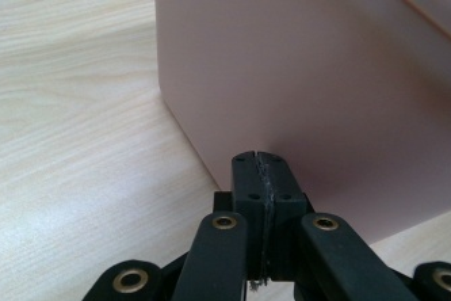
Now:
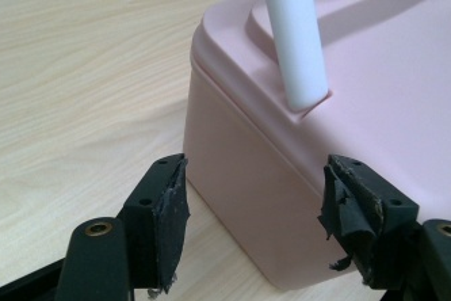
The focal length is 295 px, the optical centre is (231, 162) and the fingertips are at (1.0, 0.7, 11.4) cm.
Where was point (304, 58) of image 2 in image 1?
out of view
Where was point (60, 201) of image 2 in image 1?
[18, 143]
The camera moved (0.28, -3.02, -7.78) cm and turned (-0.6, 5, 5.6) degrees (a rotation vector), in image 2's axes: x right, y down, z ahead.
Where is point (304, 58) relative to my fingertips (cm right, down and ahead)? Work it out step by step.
Match in image 1: out of view, so can't triangulate
Depth by eye ≈ 11.7 cm
Right of the camera = (x - centre x) · depth / focal length = (304 - 231) · 11.7 / 295 = 2.9 cm
Down from the camera = (y - centre y) · depth / focal length = (58 - 162) · 11.7 / 295 = -4.1 cm
Offset = (right, down, depth) - fingertips = (2.9, -4.1, 11.7) - (1.0, 0.7, 11.4) = (1.9, -4.8, 0.3) cm
Between the fingers? no
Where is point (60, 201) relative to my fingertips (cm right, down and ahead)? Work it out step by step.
Match in image 1: (18, 143)
Lens distortion: small
Corrected for the turn = (18, 143) rotated by (0.6, -5, -5.6) degrees = (-25, 162)
Disparity in x = -25 - 60 = -85 px
Pixels from centre = -25 - 231 = -256 px
Depth = (focal length · move right - pixels from centre · move ahead) / disparity = (295 · 0.28 - (-256) · (-7.78)) / (-85) = (82.6 - 1991.68) / (-85) = -1909.08 / (-85) = 22.5 cm
Right of the camera ≈ -13.2 cm
Down from the camera ≈ 3.0 cm
Offset = (right, down, depth) - fingertips = (-13.2, 3.0, 22.5) - (1.0, 0.7, 11.4) = (-14.2, 2.3, 11.1) cm
Between the fingers? no
